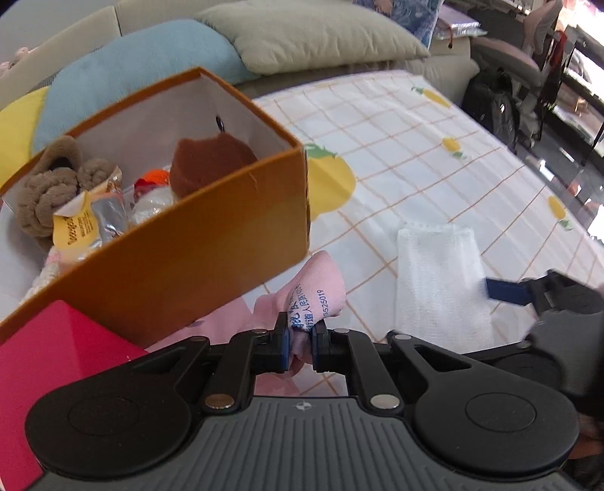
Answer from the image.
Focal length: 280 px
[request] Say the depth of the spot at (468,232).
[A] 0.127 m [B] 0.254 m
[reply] B
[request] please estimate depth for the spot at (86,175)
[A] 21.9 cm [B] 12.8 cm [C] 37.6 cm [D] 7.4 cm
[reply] A
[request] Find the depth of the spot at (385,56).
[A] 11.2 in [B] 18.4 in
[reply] B
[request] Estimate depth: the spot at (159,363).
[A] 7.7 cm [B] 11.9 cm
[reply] A
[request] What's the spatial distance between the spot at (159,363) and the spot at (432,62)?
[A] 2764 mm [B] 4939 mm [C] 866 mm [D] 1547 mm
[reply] C
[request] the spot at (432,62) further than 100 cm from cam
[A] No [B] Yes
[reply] A
